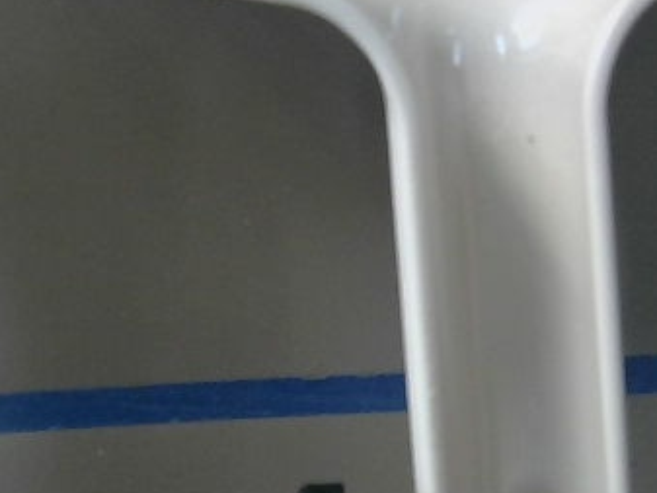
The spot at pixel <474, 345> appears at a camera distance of 15cm.
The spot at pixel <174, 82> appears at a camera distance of 19cm.
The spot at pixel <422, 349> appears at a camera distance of 14cm.
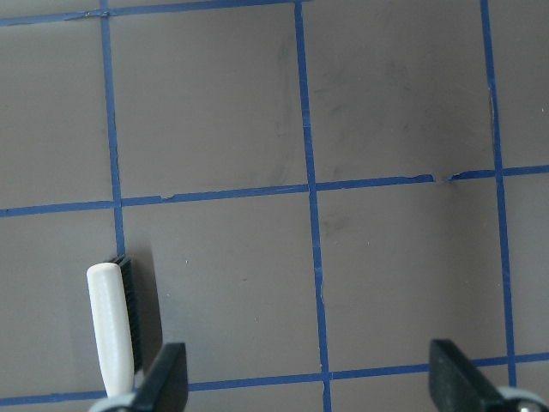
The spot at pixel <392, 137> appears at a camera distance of 50cm.
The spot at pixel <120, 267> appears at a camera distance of 46cm.
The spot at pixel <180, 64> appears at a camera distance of 49cm.
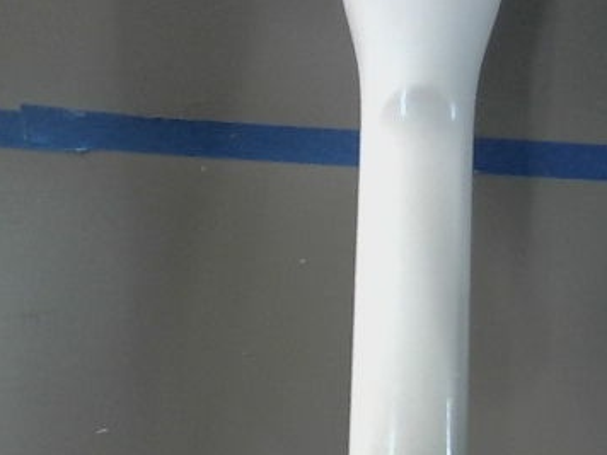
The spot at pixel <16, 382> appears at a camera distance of 24cm.
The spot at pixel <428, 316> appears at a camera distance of 15cm.
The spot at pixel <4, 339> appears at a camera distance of 24cm.
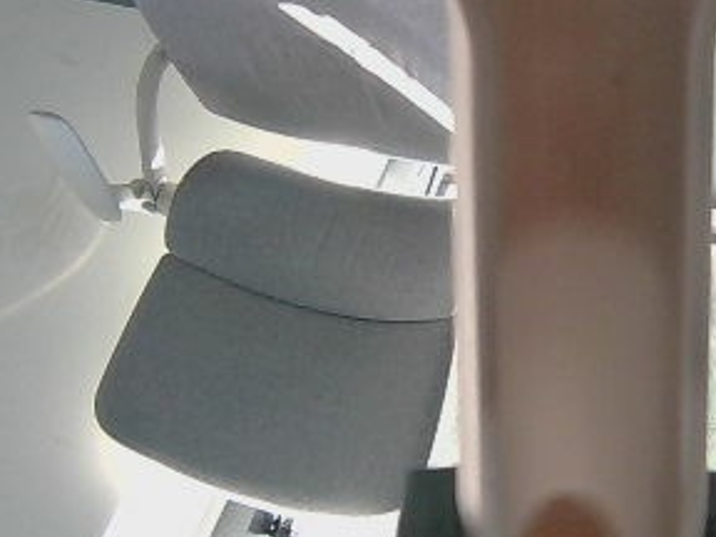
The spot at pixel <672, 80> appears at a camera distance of 13cm.
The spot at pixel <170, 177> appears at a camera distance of 156cm.
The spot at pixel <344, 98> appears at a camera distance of 132cm.
